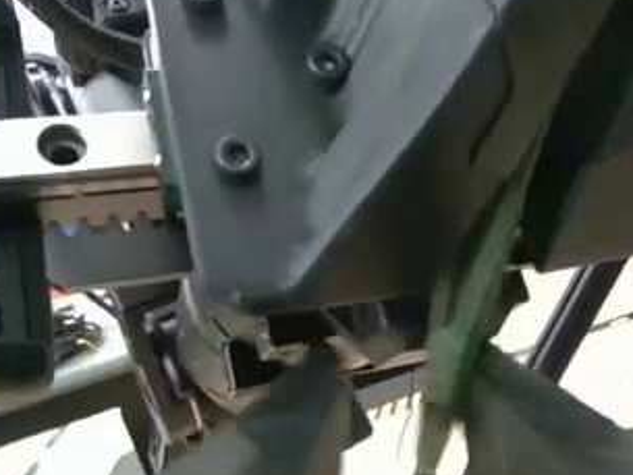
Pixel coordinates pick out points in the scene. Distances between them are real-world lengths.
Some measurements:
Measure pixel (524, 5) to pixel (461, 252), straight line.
Approximately 3.7 centimeters
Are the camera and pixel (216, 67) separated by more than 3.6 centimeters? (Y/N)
Y
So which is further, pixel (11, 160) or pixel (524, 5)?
Pixel (11, 160)
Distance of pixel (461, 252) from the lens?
Approximately 9.1 centimeters
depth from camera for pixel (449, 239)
Approximately 8.8 centimeters
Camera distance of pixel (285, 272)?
Approximately 8.2 centimeters
